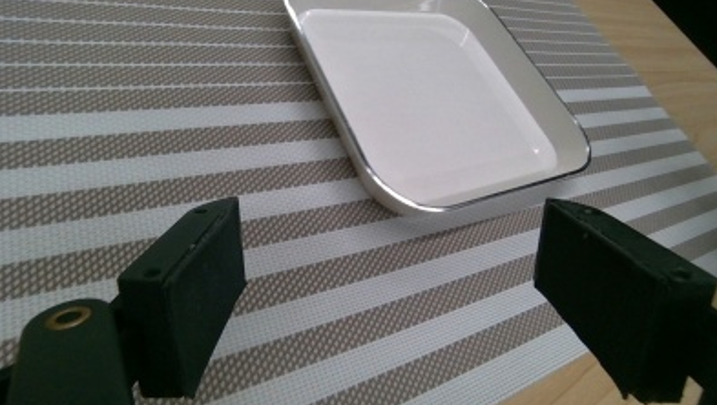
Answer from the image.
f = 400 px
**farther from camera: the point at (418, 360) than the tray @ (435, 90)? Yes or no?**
No

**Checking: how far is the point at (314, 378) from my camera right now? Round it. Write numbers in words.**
Thirteen centimetres

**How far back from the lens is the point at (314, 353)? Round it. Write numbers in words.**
Fourteen centimetres

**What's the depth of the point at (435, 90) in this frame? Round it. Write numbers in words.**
Twenty-three centimetres

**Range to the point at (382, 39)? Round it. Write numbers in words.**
Twenty-four centimetres

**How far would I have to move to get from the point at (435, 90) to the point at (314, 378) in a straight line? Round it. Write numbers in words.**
Seventeen centimetres

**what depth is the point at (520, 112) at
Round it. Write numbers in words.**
Twenty-five centimetres

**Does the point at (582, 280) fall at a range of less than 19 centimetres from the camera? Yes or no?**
Yes

